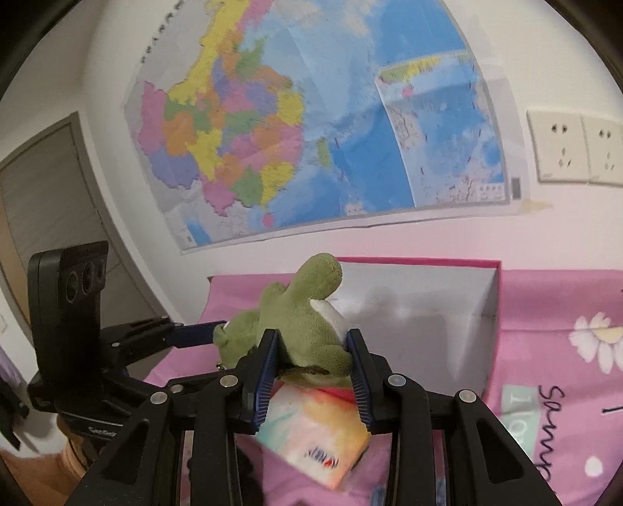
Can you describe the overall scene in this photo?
A black gripper is holding a green plush toy above a pink patterned cloth. Behind it is an open box with a white interior, and a colorful map hangs on the white wall. Another black robotic device is visible on the left.

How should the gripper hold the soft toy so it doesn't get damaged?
Gently, without squeezing hard

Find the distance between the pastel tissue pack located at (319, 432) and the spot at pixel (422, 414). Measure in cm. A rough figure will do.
The distance is about 17 cm.

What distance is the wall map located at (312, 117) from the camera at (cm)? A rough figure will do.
It's about 28 cm away.

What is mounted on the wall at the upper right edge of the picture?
It is a pair of white electrical outlets.

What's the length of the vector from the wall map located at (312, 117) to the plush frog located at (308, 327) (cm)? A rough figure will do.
Straight line: 29 cm.

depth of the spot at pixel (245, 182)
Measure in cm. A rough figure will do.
42 cm or so.

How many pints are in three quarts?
Six pints

